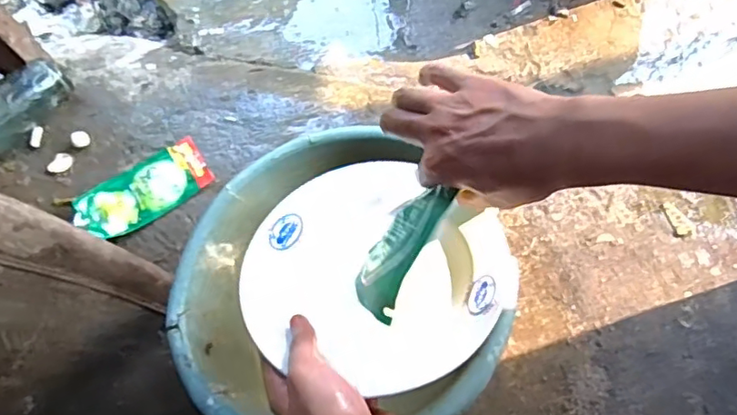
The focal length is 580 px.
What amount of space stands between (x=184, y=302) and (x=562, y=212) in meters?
0.425

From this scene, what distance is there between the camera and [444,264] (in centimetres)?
48.8

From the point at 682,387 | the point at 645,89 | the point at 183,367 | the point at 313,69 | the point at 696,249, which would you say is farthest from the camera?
the point at 313,69

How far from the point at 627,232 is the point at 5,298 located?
740 millimetres

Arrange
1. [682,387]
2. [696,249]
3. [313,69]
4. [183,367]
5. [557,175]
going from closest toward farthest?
[557,175] < [183,367] < [682,387] < [696,249] < [313,69]

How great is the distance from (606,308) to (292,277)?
0.356 m

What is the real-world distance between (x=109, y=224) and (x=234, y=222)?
28.8 centimetres

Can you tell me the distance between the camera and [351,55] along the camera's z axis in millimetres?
909

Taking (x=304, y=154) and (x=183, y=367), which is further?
(x=304, y=154)

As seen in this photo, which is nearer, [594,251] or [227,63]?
[594,251]

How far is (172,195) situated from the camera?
0.792 metres

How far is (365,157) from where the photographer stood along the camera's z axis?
0.579 metres

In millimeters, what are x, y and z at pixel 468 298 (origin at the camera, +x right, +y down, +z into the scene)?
(80, 70, 451)

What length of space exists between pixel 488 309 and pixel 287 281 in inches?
6.30

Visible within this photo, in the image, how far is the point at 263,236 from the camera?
499 mm

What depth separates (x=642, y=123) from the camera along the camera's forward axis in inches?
11.62

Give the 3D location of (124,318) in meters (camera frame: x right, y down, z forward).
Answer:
(-0.269, 0.122, 0.723)

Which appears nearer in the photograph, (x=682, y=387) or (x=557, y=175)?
(x=557, y=175)

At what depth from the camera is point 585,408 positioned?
1.914 feet

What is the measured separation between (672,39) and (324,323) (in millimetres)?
715

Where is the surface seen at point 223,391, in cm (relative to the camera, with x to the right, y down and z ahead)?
(-10.8, 14.1, 48.5)

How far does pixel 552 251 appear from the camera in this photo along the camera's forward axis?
662mm

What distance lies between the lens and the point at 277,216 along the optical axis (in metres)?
0.512
